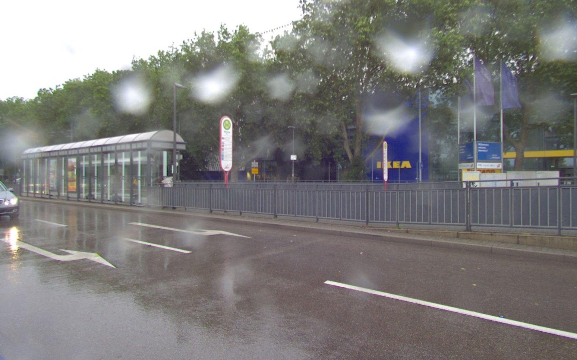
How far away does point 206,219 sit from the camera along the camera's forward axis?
1135cm

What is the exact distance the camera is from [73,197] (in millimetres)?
19466

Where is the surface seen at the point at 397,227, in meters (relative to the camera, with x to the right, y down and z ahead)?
(2.36, 1.01, 8.22)

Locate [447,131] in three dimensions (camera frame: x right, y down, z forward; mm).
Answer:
(14985, -4436, 35471)

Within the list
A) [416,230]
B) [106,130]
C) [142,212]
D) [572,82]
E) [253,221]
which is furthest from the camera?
[106,130]

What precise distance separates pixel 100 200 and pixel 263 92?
76.0 feet

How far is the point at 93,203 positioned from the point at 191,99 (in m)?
24.7

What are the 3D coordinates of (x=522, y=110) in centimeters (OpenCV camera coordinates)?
(2259, -654, 3638)

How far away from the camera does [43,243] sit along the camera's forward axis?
316 inches

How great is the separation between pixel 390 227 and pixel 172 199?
8300mm

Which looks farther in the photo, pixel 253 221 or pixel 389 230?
pixel 253 221

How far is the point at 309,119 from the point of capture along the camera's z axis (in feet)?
102

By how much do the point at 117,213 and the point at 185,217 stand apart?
4.17 m

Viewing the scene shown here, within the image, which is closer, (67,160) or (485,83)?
(67,160)

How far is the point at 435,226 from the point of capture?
25.8 feet

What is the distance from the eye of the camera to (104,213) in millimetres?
14915

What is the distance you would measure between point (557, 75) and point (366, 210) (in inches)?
1082

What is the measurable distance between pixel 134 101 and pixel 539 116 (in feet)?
140

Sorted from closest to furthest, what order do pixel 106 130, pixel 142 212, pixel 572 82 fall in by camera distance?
pixel 142 212, pixel 572 82, pixel 106 130

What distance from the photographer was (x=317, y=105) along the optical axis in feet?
103

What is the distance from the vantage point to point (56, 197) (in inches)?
911

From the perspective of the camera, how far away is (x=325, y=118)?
31.4 metres
